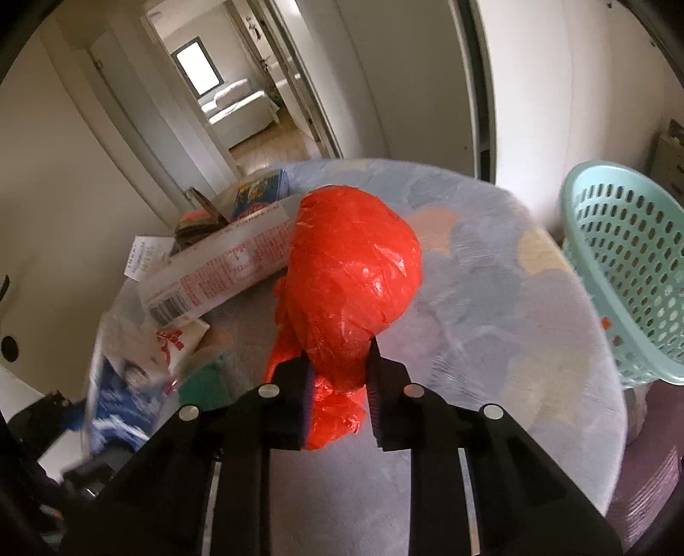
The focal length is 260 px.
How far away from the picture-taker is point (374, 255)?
0.103 m

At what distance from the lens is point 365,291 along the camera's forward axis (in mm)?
99

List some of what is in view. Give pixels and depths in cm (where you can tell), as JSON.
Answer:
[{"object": "teal basket", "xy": [629, 265]}, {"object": "red plastic bag", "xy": [355, 274], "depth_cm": 9.9}, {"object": "table", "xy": [492, 308], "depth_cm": 14.0}]

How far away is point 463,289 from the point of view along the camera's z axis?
0.153 meters

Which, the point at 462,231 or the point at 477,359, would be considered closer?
the point at 477,359

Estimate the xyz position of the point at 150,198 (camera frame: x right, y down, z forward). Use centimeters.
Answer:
(-83.8, -35.0, 89.2)

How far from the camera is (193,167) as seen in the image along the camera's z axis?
186.4cm

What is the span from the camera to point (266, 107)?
2.955 meters

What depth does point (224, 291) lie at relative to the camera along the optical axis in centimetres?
17.3

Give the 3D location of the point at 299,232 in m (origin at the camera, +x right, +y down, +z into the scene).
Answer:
(-0.018, -0.020, 0.111)

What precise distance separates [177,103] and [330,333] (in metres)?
2.347

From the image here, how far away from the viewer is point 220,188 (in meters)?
2.111

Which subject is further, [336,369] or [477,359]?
[477,359]

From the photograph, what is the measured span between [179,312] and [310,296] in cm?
12.9

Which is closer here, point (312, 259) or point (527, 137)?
point (312, 259)

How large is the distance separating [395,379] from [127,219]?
1.034 m

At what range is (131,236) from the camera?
707 mm

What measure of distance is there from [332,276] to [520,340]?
11.4 cm
